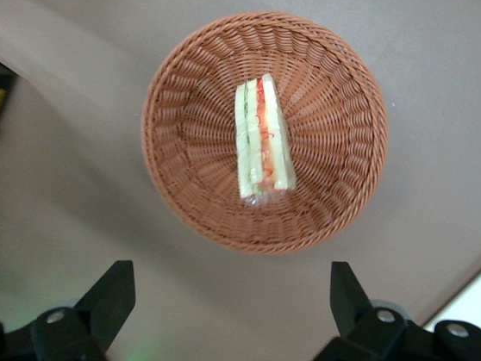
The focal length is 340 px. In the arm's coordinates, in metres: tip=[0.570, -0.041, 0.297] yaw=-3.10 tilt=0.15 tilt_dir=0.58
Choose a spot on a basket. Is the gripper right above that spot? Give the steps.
Basket: pixel (344, 180)
Where the gripper would land: (269, 167)
Gap right in the image ≈ 0.087 m
Gap up in the image ≈ -0.041 m
Image right, in the arm's axes = (cos(yaw), sin(yaw)) = (cos(-3.10), sin(-3.10)) = (-0.999, -0.042)
Image up, in the arm's axes = (-sin(yaw), cos(yaw)) = (0.042, -0.999)
Move = gap right × image right + gap up × image up = 0.087 × (-0.999, -0.042) + (-0.041) × (0.042, -0.999) = (-0.089, 0.037) m
New position = tip + move = (0.570, -0.041) + (-0.089, 0.037) = (0.481, -0.004) m
Length of the move = √((-0.089)² + 0.037²) = 0.096 m
Lined up (within 0.02 m)? 0.096 ≥ 0.02, so no
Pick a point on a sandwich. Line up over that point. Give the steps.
Sandwich: pixel (261, 138)
Where the gripper would land: (269, 167)
Gap right in the image ≈ -0.010 m
Gap up in the image ≈ 0.026 m
Image right, in the arm's axes = (cos(yaw), sin(yaw)) = (cos(-3.10), sin(-3.10)) = (-0.999, -0.042)
Image up, in the arm's axes = (-sin(yaw), cos(yaw)) = (0.042, -0.999)
Move = gap right × image right + gap up × image up = -0.010 × (-0.999, -0.042) + 0.026 × (0.042, -0.999) = (0.011, -0.026) m
New position = tip + move = (0.570, -0.041) + (0.011, -0.026) = (0.581, -0.067) m
Length of the move = √(0.011² + (-0.026)²) = 0.028 m
Already lined up (within 0.02 m)? 0.028 ≥ 0.02, so no
